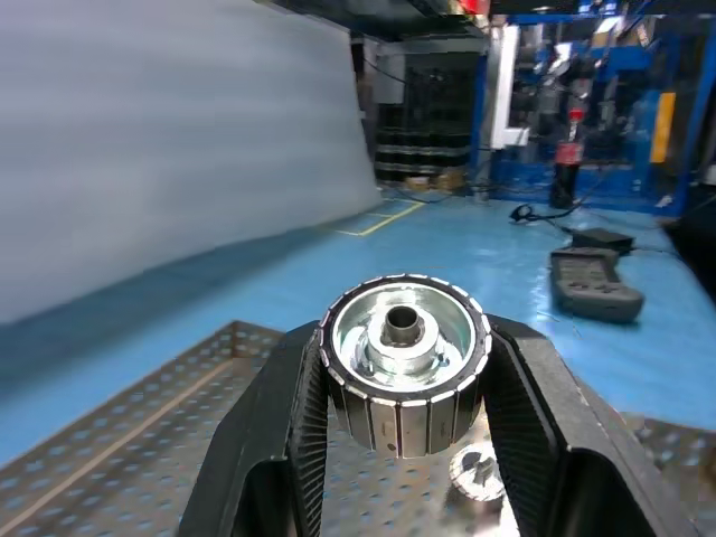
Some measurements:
[request] The surface at (74, 423) vs the roller at (405, 359): how much deeper into the scene is the first? Answer in cm. Leave out the unit.
[reply] 19.3
[request] How far would I have to move to get from the surface at (443, 404) to the roller at (405, 359) in a straight line? Answer in cm. Leave out the unit.
[reply] 1.0
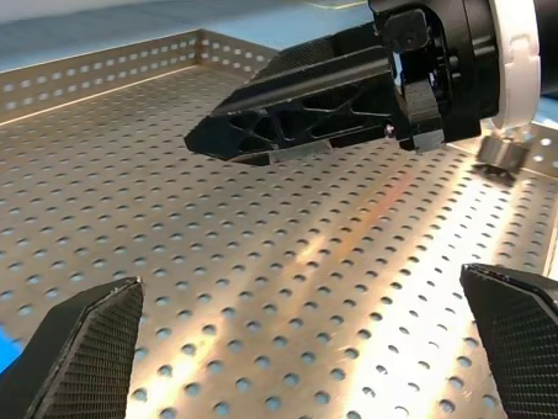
[request] The corner roller at (501, 153) vs the surface at (154, 392): how much deeper into the scene is the first? Answer in cm. Leave out the unit.
[reply] 19.3
[request] How far would I have to move to get from the surface at (147, 105) to the corner roller at (501, 153) in a straight line? Answer in cm. Leave out the unit.
[reply] 29.2
